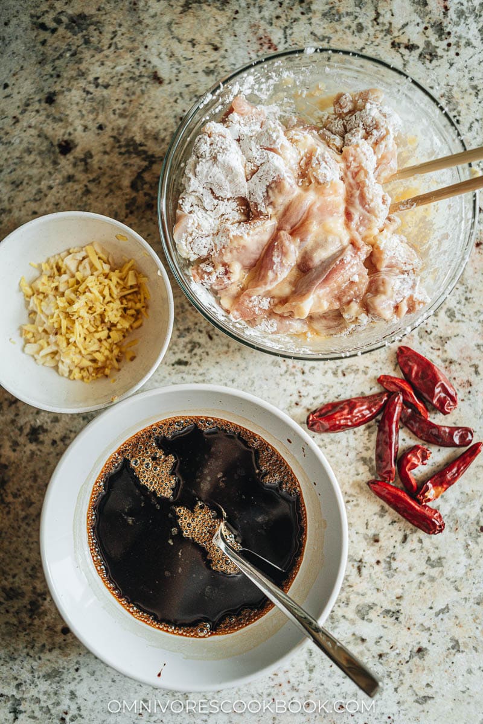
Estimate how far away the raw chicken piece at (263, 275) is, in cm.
41.5
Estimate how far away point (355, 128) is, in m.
0.429
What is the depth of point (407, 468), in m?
0.497
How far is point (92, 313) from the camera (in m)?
0.467
